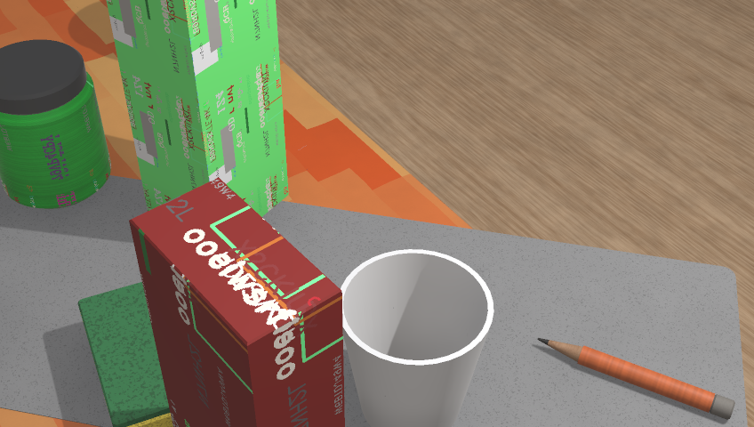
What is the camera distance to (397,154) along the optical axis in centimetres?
193.4

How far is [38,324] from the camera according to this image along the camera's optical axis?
1.998 ft

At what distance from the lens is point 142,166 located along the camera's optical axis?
2.142 ft

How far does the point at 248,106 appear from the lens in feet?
2.022

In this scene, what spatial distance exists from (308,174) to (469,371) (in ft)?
0.822

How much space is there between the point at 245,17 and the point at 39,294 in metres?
0.220

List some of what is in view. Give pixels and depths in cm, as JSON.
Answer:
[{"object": "marker", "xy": [646, 378], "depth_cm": 56.9}, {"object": "jar", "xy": [49, 126], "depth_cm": 63.6}]

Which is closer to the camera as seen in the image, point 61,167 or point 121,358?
point 121,358

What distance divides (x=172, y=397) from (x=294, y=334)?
0.129m

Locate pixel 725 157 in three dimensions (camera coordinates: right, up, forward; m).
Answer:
(0.677, 0.108, 1.935)

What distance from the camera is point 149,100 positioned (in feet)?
1.981

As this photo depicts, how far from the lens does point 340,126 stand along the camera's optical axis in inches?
29.92

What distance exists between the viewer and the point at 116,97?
78.6 cm

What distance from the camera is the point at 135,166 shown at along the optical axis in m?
0.722

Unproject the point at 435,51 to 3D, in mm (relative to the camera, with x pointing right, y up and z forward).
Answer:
(129, 360, 2205)

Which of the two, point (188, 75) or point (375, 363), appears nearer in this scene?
point (375, 363)

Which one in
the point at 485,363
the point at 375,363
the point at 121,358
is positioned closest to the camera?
the point at 375,363

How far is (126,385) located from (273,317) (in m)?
0.202
